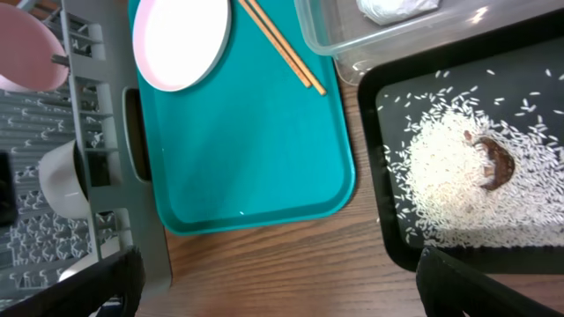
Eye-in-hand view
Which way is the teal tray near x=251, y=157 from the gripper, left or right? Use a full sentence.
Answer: Aligning the TCP with the teal tray near x=251, y=157 requires a shift to the left.
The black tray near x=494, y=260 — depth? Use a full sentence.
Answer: From where the picture was taken, the black tray near x=494, y=260 is about 24.4 centimetres away.
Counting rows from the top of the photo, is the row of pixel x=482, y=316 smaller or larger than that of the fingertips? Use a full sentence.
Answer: The row number is larger for pixel x=482, y=316.
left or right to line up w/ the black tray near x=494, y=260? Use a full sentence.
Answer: Horizontally, the black tray near x=494, y=260 is offset from the gripper to the right.
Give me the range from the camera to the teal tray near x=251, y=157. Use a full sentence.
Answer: Looking through the camera, the teal tray near x=251, y=157 is about 37.0 centimetres away.
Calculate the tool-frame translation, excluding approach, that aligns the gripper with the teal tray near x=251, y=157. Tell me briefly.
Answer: Go 3.8 centimetres left and 8.2 centimetres down.
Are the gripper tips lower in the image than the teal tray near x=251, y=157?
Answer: Yes.
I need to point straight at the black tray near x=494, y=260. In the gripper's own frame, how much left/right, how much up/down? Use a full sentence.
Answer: It's 18.5 centimetres right and 11.1 centimetres down in the gripper's frame.
